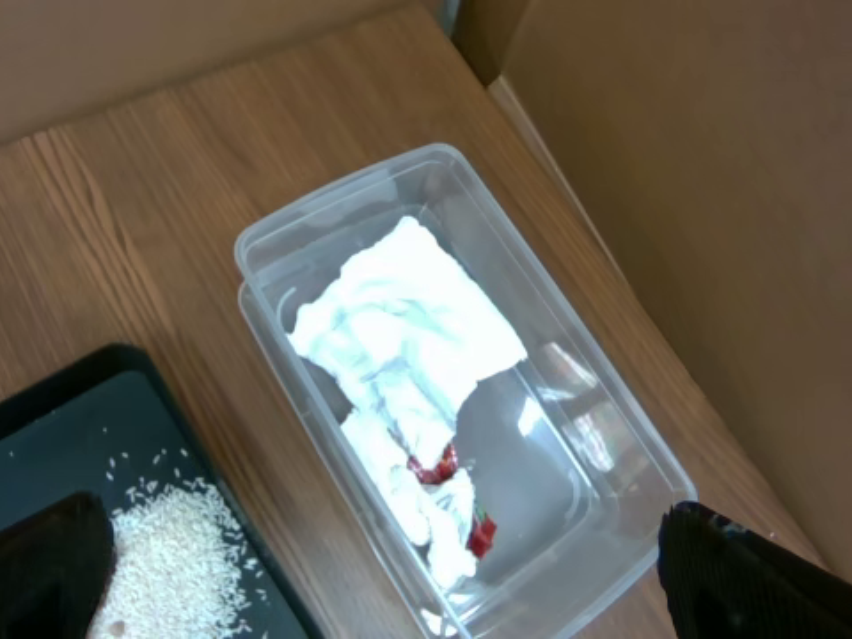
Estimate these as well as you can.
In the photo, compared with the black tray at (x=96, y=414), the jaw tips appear lower.
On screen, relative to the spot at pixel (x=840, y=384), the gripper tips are lower.
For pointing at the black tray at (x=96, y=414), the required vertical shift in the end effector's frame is down.
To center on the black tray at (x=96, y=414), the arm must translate left.
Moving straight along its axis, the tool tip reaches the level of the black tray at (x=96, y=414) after 26.8 cm.
